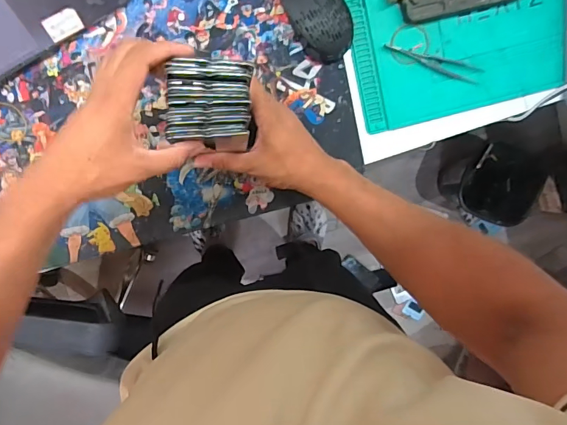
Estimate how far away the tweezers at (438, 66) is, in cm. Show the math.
Opposite edges: (384, 49), (481, 71)
Actual size across the line of sight ≈ 12.2 cm
Size in the image = sqrt((481 - 384)^2 + (71 - 49)^2) = 99 px
Focal length ≈ 420 px
Distance from the camera = focal length * actual size / size in the image = 420 * 12.2 / 99 = 51.8 cm
